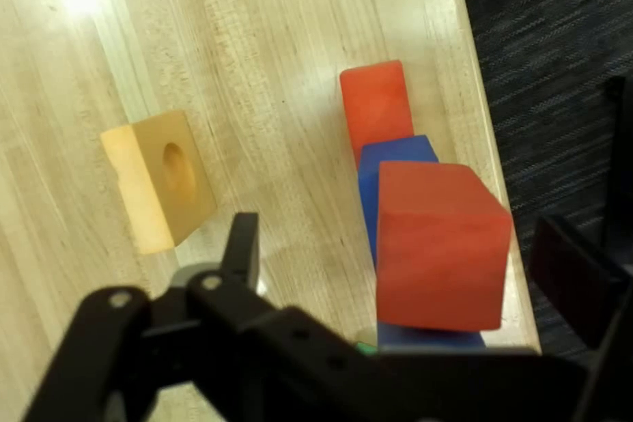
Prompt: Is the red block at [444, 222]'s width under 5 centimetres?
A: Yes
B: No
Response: A

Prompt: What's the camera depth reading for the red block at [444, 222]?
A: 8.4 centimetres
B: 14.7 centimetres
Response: B

